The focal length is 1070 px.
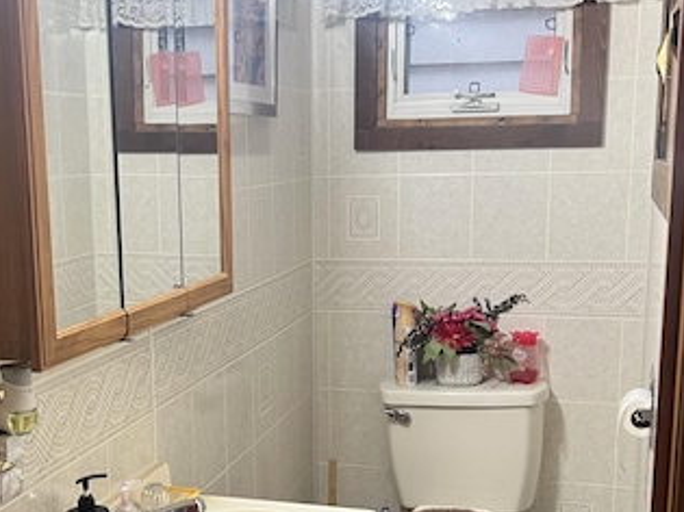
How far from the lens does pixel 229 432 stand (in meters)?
2.51

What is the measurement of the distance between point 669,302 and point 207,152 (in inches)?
54.9

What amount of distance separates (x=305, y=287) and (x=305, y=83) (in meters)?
0.60

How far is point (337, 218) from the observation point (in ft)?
10.7

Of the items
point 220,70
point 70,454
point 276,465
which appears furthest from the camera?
point 276,465

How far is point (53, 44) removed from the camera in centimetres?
159

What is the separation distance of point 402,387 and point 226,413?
0.75 meters

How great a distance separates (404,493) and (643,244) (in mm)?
968

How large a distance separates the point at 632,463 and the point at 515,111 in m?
1.03

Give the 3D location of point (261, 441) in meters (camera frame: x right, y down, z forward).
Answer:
(-0.21, 0.49, 2.77)

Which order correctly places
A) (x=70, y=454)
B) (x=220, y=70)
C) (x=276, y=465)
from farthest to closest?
1. (x=276, y=465)
2. (x=220, y=70)
3. (x=70, y=454)

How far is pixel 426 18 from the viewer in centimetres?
315

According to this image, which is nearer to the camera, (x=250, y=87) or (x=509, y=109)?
(x=250, y=87)

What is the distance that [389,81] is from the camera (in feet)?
10.5

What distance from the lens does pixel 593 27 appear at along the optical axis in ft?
9.98

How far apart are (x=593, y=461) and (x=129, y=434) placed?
1715 millimetres

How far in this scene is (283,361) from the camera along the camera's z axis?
298 cm

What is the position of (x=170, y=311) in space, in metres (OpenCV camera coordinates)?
(-0.31, 0.10, 1.92)

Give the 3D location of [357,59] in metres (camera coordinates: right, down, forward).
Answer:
(0.04, -0.57, 3.20)

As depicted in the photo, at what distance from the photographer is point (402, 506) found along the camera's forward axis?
3168 millimetres

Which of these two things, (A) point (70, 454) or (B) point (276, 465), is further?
(B) point (276, 465)

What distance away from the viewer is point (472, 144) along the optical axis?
10.4 feet

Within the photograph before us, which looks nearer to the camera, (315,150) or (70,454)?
(70,454)
